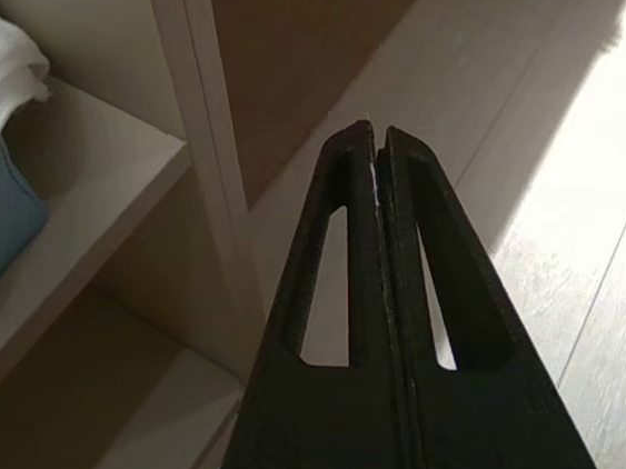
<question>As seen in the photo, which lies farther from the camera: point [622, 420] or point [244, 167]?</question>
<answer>Point [244, 167]</answer>
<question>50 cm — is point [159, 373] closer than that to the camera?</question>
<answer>Nope</answer>
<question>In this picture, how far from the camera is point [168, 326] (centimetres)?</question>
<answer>67.2 cm</answer>
